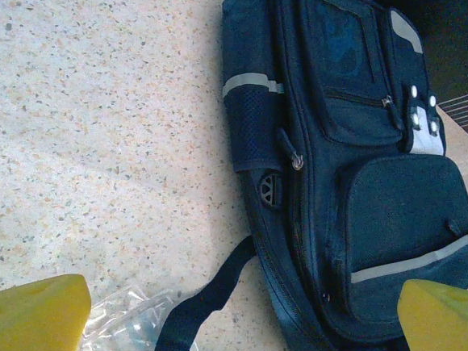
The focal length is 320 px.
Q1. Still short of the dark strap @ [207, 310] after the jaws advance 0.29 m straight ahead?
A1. Nope.

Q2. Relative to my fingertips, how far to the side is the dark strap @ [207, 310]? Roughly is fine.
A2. 0.03 m left.

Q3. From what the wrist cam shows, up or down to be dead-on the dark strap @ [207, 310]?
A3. Down.

